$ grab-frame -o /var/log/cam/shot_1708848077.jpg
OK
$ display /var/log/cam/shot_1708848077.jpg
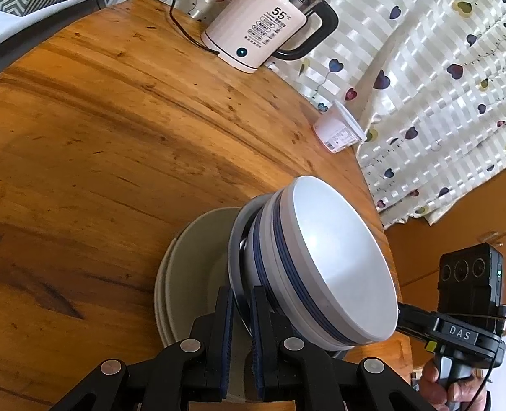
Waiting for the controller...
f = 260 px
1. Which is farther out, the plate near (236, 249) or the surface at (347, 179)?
The surface at (347, 179).
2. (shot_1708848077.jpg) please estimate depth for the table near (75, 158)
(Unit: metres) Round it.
About 0.16 m.
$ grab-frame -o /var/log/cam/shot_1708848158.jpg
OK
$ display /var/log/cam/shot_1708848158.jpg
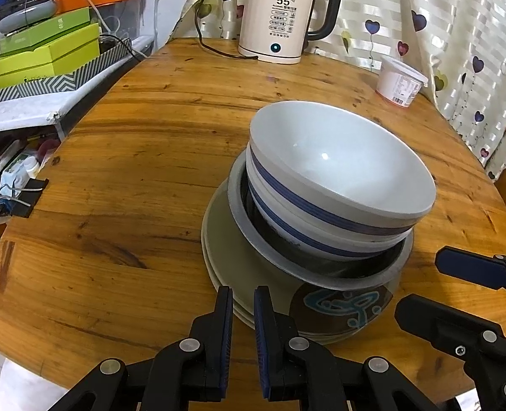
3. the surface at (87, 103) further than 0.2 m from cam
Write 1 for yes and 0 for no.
1
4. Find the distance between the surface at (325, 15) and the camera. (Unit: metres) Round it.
About 0.50 m.
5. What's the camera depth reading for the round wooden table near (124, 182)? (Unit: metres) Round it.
About 0.22 m.
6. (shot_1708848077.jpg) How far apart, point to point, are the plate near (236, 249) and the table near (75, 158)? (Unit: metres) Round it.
About 0.14 m.
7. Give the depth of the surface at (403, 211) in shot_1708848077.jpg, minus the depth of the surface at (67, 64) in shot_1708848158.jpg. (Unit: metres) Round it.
0.73 m.
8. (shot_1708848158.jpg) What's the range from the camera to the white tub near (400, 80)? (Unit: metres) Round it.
About 0.43 m.
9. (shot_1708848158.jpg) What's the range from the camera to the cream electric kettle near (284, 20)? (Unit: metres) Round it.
About 0.42 m.
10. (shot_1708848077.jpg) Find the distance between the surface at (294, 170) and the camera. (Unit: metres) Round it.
About 0.39 m.
